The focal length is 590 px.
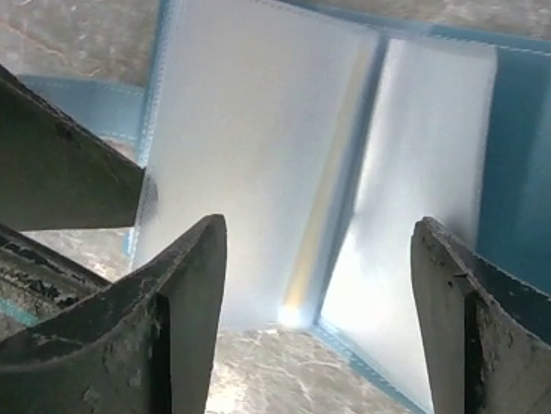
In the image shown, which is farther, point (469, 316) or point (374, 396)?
point (374, 396)

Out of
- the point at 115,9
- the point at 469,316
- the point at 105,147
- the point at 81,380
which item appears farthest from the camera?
the point at 115,9

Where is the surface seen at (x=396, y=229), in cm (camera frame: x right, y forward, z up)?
(3.5, 16.9, -0.6)

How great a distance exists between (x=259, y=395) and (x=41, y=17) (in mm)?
170

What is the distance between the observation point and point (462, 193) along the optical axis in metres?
0.153

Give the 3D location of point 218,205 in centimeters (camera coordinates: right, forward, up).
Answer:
(-1.6, 17.3, 0.1)

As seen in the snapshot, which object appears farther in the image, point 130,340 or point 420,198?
point 420,198

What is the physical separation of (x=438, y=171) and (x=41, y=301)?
0.104 metres

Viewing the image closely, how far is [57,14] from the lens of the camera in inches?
9.21

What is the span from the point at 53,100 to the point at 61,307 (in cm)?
16.0

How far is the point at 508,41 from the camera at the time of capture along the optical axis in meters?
0.155

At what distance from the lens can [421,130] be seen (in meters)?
0.160

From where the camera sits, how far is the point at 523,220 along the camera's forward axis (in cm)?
16.1

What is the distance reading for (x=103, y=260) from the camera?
24.1cm

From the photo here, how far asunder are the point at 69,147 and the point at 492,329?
107 millimetres

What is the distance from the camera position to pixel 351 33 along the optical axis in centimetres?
17.0

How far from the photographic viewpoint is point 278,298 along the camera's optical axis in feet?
0.617

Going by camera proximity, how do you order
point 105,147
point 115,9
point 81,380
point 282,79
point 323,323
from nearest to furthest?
1. point 81,380
2. point 105,147
3. point 282,79
4. point 323,323
5. point 115,9

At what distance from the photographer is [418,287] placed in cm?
13.8

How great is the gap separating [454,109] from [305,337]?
3.66 inches

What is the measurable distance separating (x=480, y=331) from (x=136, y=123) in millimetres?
165

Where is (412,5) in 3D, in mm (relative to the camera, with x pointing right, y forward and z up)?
(41, 166, 60)

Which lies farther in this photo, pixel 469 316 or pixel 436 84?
pixel 436 84
